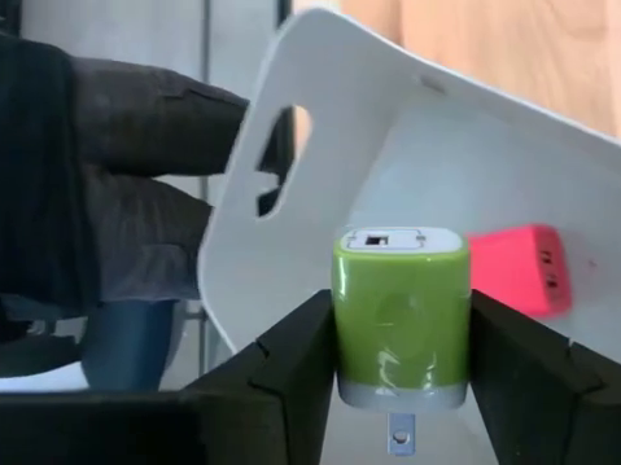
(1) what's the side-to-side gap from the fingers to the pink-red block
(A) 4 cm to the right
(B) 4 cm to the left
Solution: (A)
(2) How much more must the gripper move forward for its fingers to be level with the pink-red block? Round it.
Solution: 3 cm
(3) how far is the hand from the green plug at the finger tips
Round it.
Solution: 3 cm
